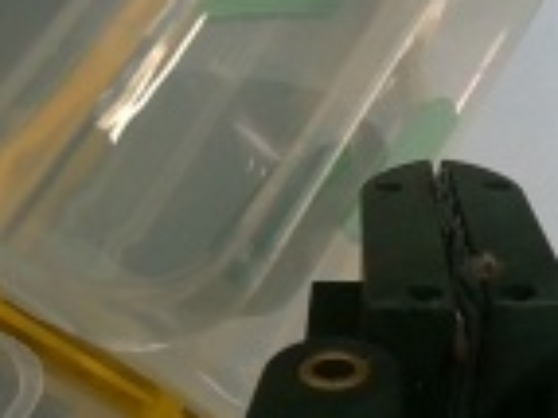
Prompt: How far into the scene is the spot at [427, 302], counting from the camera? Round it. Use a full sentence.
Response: The image puts the spot at [427, 302] at a depth of 8 cm.

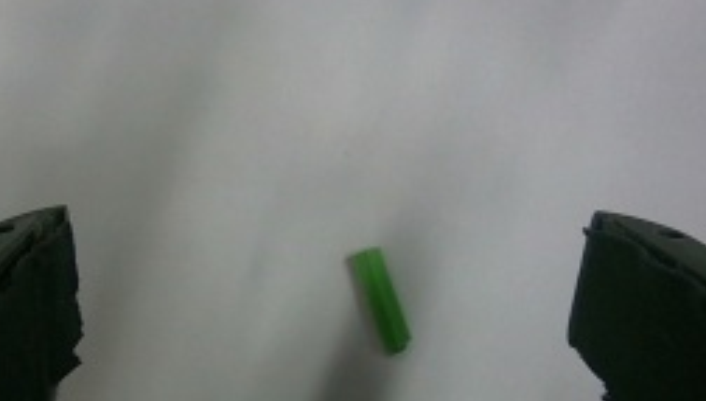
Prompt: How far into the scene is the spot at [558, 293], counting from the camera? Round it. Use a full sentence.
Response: The image puts the spot at [558, 293] at a depth of 15 cm.

